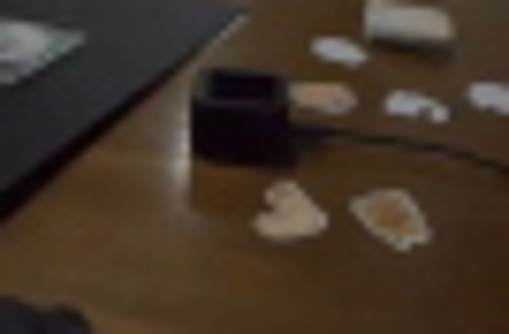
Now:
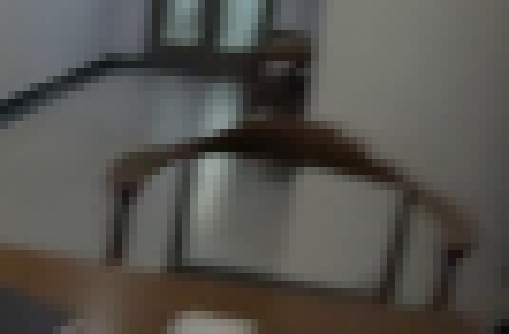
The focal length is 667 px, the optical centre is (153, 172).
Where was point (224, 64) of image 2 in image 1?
out of view
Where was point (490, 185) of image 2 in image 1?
out of view
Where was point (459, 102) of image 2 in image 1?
out of view
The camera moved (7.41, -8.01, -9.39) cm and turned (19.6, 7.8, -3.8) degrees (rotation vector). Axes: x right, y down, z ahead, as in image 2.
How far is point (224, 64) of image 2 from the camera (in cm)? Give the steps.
Match in image 1: out of view, so can't triangulate
Estimated depth ≈ 710.4 cm
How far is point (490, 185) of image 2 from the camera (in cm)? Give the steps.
Match in image 1: out of view, so can't triangulate
Estimated depth ≈ 142.4 cm
